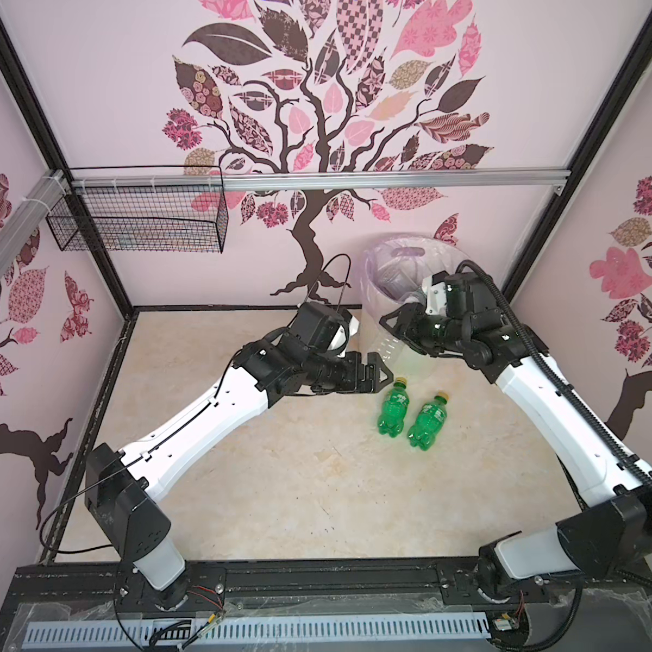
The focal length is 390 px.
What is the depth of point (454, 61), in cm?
77.7
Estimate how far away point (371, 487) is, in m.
0.878
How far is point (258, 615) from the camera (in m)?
0.722
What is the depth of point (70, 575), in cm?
77.8
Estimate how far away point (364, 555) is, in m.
0.794
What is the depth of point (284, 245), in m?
1.127
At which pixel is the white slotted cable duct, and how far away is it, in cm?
(292, 629), 71.1 cm
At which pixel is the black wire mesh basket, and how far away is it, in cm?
(173, 202), 95.0 cm
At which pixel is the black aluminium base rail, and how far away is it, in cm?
(637, 593), 74.1 cm
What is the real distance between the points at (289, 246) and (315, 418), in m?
0.484
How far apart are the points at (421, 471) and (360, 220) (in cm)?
65.5
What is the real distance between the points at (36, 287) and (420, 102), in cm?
91.2
